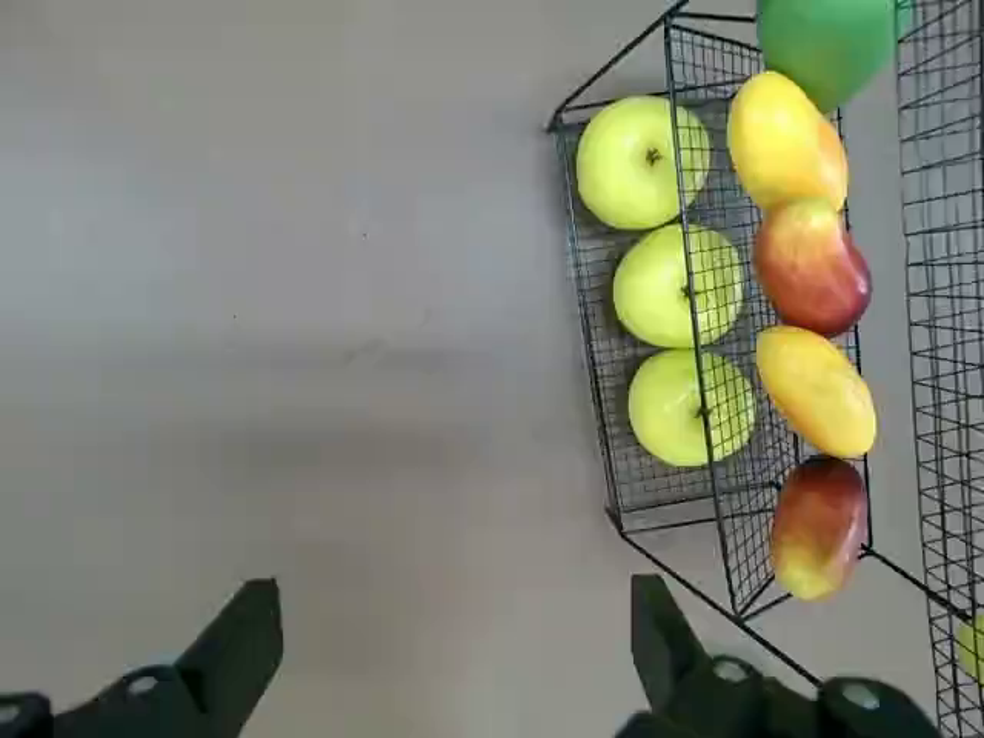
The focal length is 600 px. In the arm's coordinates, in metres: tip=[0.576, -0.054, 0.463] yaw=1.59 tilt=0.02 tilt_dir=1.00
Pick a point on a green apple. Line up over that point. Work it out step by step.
Green apple: pixel (654, 299)
Going straight down, the gripper lands at: (481, 371)
Gap right in the picture ≈ 0.148 m
Gap up in the picture ≈ 0.070 m
Picture right, in the arm's axes = (cos(yaw), sin(yaw)) = (cos(1.59), sin(1.59)) = (-0.019, 1.000)
Picture up, in the arm's axes = (-sin(yaw), cos(yaw)) = (-1.000, -0.019)
Move = gap right · picture right + gap up · picture up = 0.148 · (-0.019, 1.000) + 0.070 · (-1.000, -0.019) = (-0.073, 0.147) m
Goal = tip + move = (0.576, -0.054) + (-0.073, 0.147) = (0.503, 0.093) m
Distance to move = √((-0.073)² + 0.147²) = 0.164 m
Lined up to begin with (within 0.02 m)? 0.164 ≥ 0.02, so no
